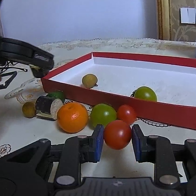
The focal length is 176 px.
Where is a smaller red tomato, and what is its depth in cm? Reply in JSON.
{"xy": [127, 114], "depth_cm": 22.4}
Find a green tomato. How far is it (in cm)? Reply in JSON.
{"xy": [145, 94], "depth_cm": 24.8}
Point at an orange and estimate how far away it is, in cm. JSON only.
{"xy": [72, 117], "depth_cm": 22.1}
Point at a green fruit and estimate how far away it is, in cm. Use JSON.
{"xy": [56, 96], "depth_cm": 28.1}
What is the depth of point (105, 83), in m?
0.363
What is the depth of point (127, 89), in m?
0.331
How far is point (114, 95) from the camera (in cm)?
24.7
